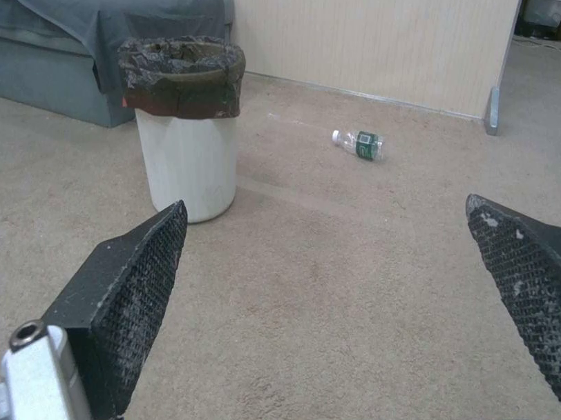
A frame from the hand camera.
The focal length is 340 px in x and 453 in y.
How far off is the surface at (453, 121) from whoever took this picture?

About 137 centimetres.

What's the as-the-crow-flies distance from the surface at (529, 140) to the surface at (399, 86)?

About 54 centimetres.

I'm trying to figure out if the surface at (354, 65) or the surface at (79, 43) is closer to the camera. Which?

The surface at (79, 43).

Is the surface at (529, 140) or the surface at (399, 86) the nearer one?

The surface at (529, 140).

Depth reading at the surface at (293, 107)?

About 135 centimetres.

